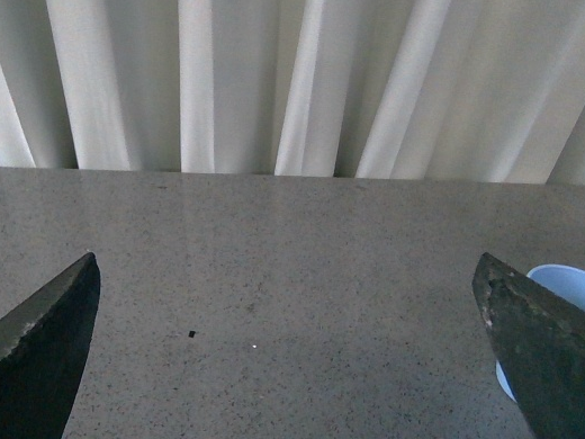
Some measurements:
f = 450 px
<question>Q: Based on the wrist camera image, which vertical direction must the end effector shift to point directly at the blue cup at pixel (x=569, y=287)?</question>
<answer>down</answer>
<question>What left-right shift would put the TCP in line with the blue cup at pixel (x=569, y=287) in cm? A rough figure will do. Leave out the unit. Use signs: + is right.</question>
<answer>+25</answer>
